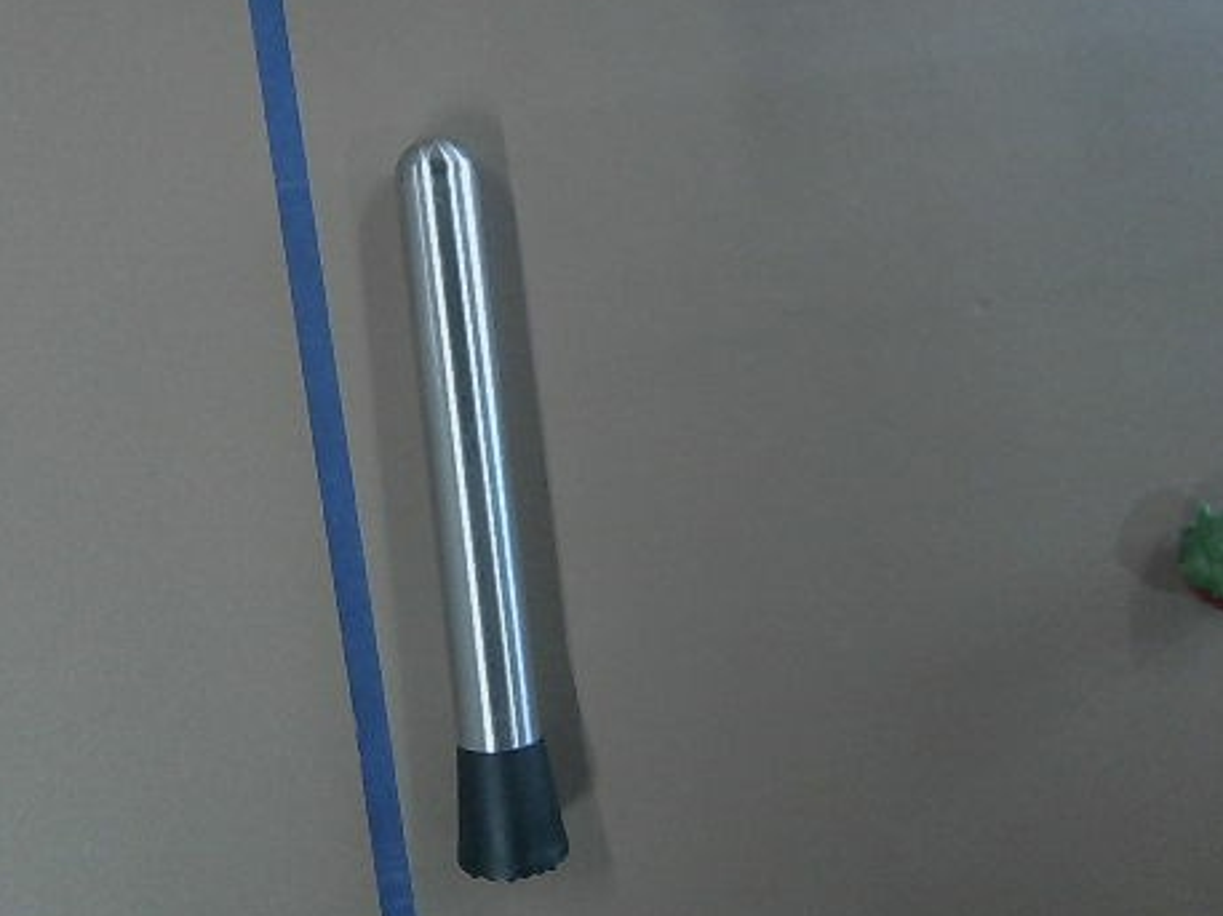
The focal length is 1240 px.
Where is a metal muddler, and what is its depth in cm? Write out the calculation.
Position in the image: (511, 807)
Edges: (451, 144), (515, 878)
Span in pixels = √((515 − 451)² + (878 − 144)²) = 737 px
Actual span ≈ 20.9 cm
Distance from the camera = focal length × actual span / span in pixels = 1240 × 20.9 / 737 = 35.2 cm
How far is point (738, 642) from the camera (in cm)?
38.0
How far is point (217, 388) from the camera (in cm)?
36.2
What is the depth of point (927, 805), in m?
0.388
